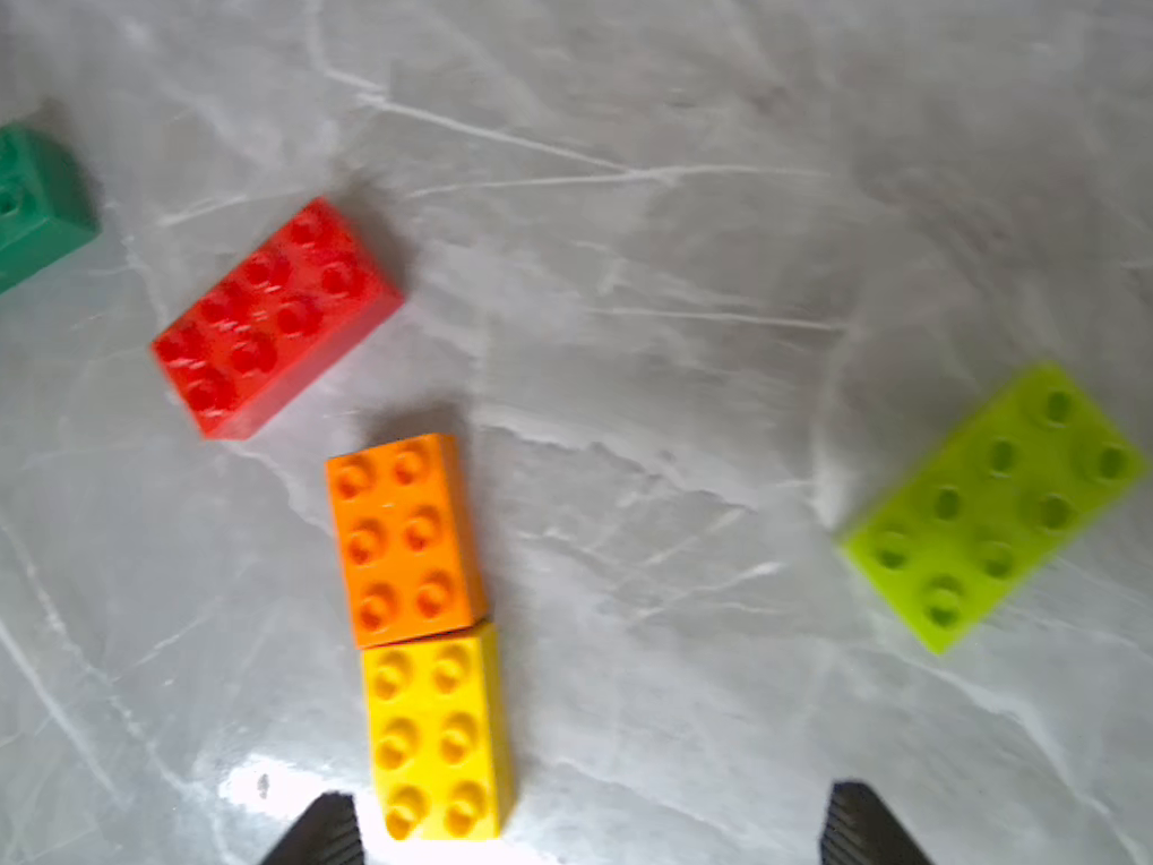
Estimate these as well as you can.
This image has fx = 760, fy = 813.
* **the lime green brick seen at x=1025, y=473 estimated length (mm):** 63
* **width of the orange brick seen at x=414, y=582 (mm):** 35
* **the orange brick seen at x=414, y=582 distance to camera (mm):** 199
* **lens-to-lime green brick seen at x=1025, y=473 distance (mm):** 178
